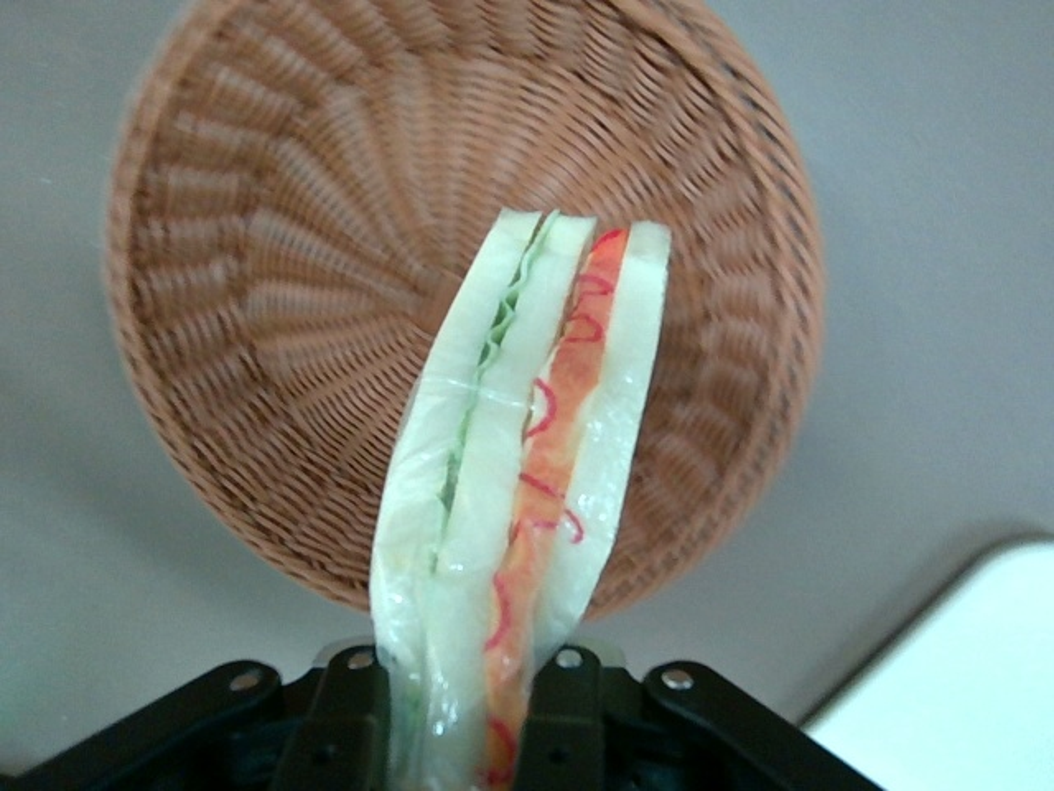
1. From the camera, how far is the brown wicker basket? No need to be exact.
11 in
